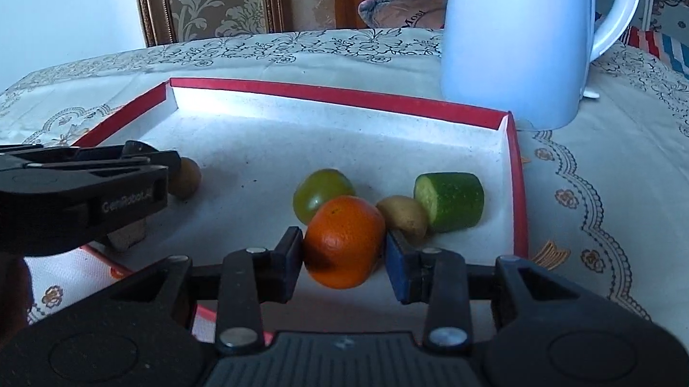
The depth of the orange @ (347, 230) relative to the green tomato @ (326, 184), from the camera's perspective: closer.
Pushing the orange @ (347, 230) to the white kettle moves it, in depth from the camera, farther
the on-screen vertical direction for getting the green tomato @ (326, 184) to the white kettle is up
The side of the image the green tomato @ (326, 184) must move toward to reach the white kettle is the right.
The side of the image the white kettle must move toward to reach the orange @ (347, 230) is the left.
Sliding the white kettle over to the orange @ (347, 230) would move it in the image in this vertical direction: down.
